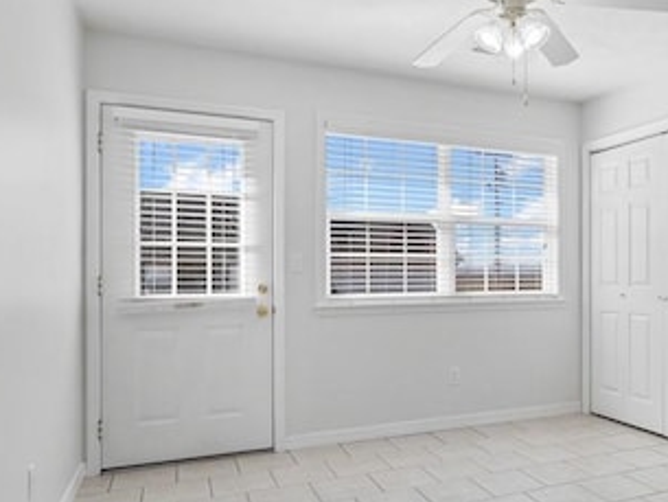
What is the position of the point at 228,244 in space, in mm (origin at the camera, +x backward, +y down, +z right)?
(-4142, -35, -610)

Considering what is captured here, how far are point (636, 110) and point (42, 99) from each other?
3.58 metres

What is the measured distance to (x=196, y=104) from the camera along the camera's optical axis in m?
4.08

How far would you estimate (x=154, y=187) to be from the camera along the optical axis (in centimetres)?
404

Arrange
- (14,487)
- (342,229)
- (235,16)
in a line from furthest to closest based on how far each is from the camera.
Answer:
1. (342,229)
2. (235,16)
3. (14,487)

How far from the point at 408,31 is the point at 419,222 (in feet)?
4.52

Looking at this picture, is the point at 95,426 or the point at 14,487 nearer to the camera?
the point at 14,487

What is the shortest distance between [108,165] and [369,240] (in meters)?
1.62

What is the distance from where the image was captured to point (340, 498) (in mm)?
3174

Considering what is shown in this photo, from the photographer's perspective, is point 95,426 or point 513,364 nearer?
point 95,426

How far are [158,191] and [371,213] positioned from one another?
1.32m

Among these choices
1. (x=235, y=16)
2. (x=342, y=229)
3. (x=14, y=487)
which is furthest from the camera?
(x=342, y=229)

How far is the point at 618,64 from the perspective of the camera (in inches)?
153

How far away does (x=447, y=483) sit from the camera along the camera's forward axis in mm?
3287

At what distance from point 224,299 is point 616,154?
295cm

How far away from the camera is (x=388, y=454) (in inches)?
153

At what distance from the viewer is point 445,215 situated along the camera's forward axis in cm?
450

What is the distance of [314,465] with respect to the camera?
3756mm

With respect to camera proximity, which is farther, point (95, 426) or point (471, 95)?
point (471, 95)

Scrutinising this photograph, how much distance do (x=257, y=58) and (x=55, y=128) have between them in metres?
1.47

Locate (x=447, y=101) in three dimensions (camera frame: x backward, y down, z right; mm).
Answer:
(-4509, -1076, 849)

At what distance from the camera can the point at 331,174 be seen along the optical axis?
4.30 metres

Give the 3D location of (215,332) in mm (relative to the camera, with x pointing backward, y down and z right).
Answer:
(-4076, 504, -682)
